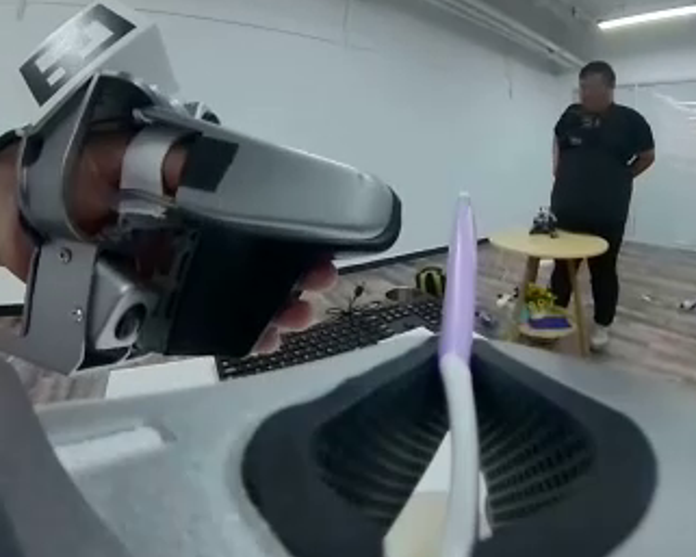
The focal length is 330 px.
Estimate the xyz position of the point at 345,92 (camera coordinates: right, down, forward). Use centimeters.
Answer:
(-9.7, -159.7, 258.8)

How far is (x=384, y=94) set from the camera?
2716mm

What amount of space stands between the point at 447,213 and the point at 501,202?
37.00 inches

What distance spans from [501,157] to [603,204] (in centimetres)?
262.1

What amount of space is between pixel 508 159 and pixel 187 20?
12.246ft

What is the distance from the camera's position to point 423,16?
254.1cm

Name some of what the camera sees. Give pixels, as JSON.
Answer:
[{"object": "toothbrush", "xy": [452, 350]}]

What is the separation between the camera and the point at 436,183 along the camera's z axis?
10.697 feet

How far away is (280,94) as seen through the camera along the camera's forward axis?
2.406m

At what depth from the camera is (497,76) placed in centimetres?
312.0

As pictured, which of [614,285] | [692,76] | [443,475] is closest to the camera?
[443,475]

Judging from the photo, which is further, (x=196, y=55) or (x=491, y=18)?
(x=491, y=18)

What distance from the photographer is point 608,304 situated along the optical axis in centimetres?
148.2

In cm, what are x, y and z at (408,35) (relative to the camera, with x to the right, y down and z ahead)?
(46.2, -234.3, 257.6)

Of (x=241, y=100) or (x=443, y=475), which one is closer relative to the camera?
(x=443, y=475)

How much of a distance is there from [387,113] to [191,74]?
169.3cm

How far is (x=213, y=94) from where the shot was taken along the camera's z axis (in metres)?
2.232

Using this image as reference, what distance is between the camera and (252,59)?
7.306 ft
